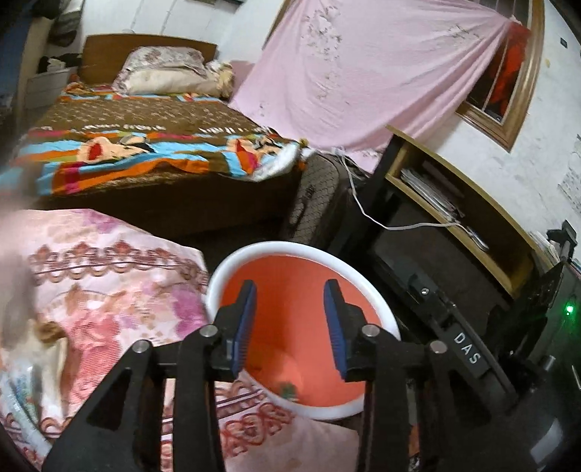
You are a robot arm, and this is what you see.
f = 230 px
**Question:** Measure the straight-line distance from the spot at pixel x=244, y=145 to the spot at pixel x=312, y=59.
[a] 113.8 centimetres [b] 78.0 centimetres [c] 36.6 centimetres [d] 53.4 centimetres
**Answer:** b

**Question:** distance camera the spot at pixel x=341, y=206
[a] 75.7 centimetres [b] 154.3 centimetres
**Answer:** a

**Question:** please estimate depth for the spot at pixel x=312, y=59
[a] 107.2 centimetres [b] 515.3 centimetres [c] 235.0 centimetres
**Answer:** a

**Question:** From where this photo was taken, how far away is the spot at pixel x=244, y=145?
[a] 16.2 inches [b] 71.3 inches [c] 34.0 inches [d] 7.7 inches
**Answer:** c

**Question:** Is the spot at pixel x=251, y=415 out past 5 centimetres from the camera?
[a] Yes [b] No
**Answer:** a

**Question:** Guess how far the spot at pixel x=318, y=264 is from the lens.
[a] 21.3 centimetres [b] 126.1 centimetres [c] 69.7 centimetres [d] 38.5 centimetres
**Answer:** d

